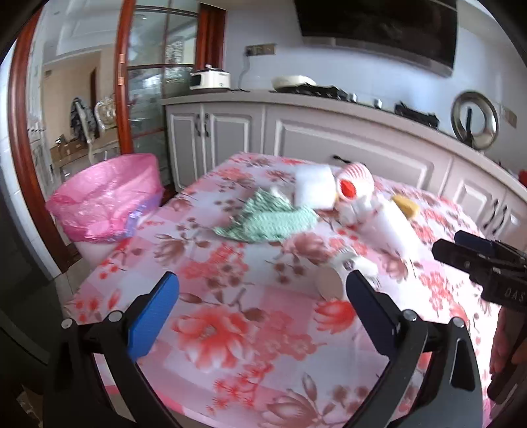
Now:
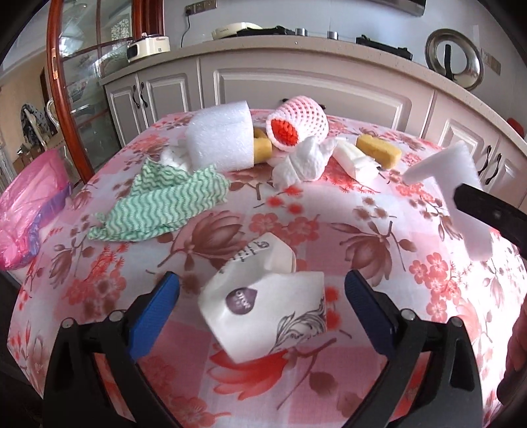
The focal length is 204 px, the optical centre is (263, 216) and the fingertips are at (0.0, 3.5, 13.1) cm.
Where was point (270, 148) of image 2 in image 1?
[338, 198]
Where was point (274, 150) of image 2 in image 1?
[339, 200]
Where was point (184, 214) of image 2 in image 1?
[293, 230]
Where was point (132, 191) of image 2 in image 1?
[246, 209]
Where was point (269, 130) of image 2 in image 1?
[339, 186]
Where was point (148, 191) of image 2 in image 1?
[264, 211]
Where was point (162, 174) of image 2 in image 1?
[274, 203]
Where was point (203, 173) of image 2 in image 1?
[306, 207]
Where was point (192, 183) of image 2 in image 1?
[300, 212]
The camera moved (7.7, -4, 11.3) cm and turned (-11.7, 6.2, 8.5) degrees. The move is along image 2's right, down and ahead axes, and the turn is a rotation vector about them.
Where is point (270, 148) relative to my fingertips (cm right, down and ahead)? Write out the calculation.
Match in image 1: (338, 198)
Lens distortion: too large to triangulate
Depth by eye ~ 23.5 cm
Right of the camera ~ 0.9 cm
Down from the camera ~ -8.2 cm
Offset = (right, down, depth) - fingertips = (0.9, -8.2, 23.5) - (0.0, 3.5, 13.1) = (0.9, -11.7, 10.4) cm
Between the fingers? no
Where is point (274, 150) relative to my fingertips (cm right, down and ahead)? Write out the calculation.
Match in image 1: (339, 200)
Lens distortion: too large to triangulate
Depth by eye ~ 25.0 cm
Right of the camera ~ 1.5 cm
Down from the camera ~ -8.4 cm
Offset = (right, down, depth) - fingertips = (1.5, -8.4, 25.0) - (0.0, 3.5, 13.1) = (1.5, -11.9, 11.9) cm
Between the fingers? no
